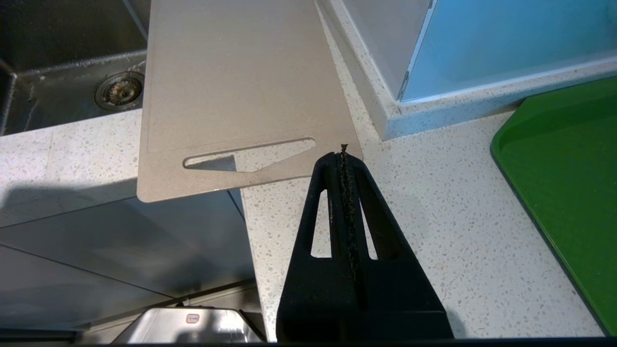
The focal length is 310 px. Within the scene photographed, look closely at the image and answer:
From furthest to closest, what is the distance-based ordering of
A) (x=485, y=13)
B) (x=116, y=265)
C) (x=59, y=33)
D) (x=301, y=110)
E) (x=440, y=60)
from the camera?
(x=59, y=33) > (x=116, y=265) > (x=301, y=110) > (x=440, y=60) > (x=485, y=13)

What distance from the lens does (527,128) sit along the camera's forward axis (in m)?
0.36

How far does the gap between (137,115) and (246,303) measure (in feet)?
2.69

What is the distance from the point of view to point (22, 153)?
1.194ft

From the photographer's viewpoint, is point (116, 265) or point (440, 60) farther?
point (116, 265)

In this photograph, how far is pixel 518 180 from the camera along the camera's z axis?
0.35m

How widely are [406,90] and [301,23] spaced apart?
21.7cm

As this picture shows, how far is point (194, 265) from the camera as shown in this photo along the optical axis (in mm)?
682

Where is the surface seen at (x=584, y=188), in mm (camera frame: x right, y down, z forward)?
(306, 16, 342)

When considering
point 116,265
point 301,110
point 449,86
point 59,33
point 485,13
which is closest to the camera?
point 485,13

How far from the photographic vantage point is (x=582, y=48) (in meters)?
0.33

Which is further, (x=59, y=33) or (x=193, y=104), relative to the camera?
(x=59, y=33)

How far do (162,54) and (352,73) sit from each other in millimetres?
264

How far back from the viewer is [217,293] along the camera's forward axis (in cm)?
101.1

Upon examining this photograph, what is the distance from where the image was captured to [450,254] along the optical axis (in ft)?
1.00

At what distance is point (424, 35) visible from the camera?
0.847 feet

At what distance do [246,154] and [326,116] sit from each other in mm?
105

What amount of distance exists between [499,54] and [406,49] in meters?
0.10

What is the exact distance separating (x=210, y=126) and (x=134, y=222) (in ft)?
0.61

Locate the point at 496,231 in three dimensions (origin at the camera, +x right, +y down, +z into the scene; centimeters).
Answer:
(19.2, 5.9, 31.8)

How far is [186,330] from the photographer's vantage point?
0.86 meters

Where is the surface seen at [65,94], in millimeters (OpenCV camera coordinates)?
(-565, -186, 713)
